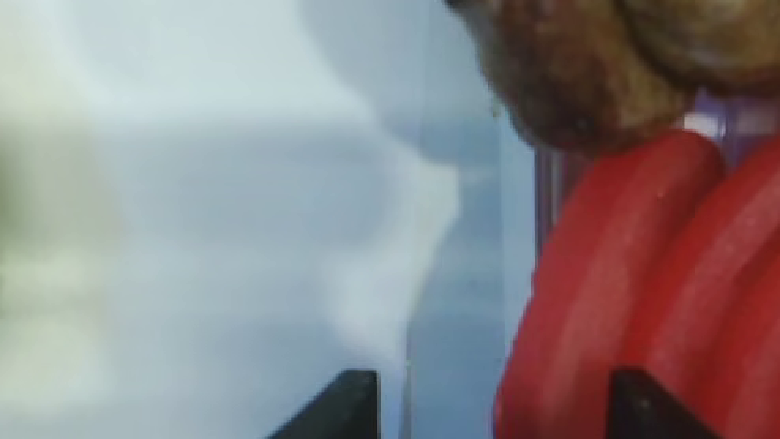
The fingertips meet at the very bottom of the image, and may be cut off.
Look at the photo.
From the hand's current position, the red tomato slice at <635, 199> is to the right.
